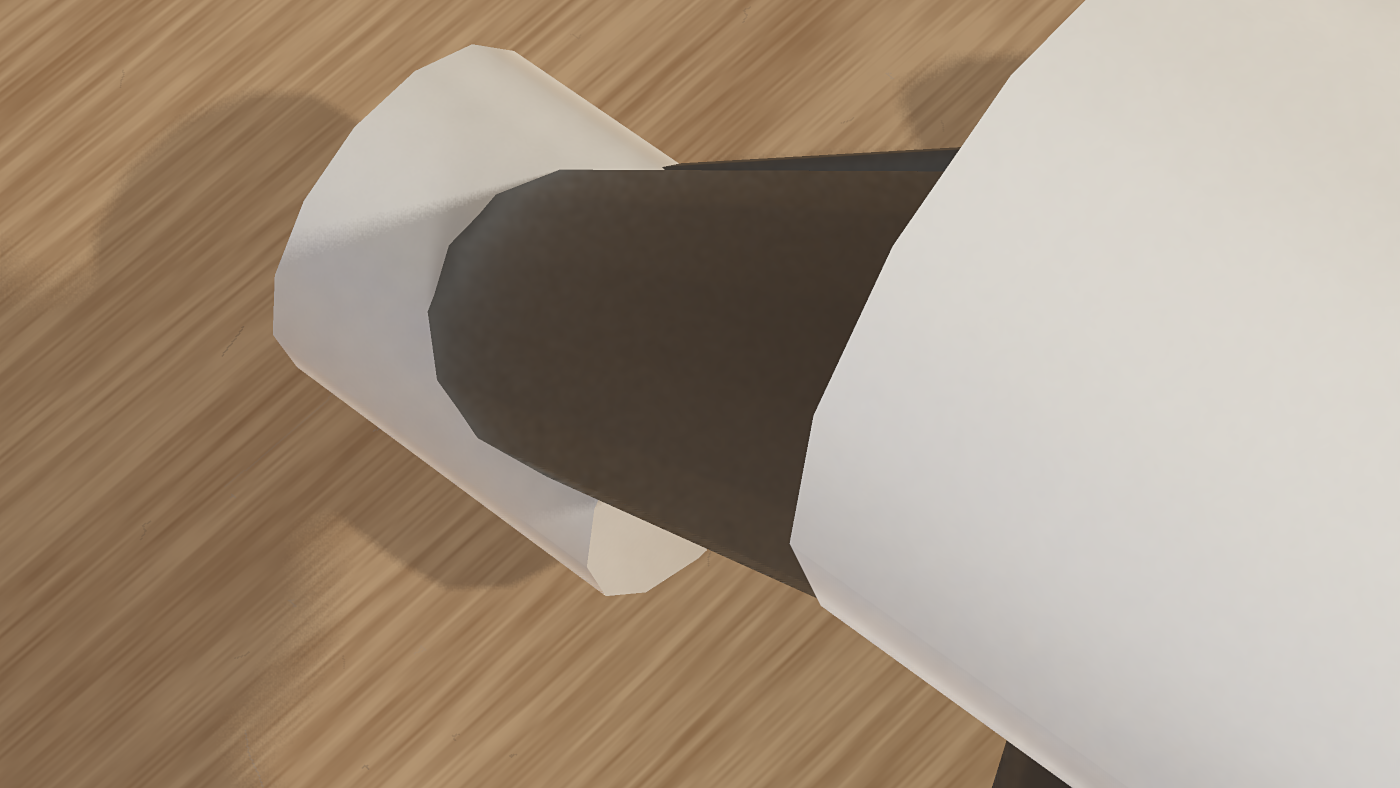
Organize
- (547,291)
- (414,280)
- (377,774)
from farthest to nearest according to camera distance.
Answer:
1. (377,774)
2. (414,280)
3. (547,291)

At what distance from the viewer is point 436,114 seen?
2.044 feet

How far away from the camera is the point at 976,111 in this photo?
0.756m

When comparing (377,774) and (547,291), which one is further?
(377,774)

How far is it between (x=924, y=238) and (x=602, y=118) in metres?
0.372

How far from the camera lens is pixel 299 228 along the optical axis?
0.624m

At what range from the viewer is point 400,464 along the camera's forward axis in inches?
28.32

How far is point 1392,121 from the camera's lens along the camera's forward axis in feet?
0.870

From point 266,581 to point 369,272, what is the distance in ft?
0.347

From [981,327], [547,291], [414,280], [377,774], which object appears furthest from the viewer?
[377,774]

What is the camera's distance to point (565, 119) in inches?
24.71

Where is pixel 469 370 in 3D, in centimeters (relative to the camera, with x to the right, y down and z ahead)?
(-3.3, -0.3, 57.9)

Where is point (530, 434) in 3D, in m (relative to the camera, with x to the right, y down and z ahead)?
(-0.023, 0.005, 0.545)

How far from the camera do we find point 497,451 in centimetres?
61.3

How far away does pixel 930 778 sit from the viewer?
2.238 feet

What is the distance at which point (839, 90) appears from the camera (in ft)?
2.493

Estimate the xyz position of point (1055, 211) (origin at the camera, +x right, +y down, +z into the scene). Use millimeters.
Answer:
(23, -12, 266)

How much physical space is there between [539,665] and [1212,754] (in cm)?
43.6

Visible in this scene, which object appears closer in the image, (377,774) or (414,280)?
(414,280)

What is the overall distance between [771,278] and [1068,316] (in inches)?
5.43

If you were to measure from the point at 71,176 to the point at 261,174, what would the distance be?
0.117 feet

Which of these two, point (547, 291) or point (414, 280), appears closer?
point (547, 291)

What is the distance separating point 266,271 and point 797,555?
0.465 meters
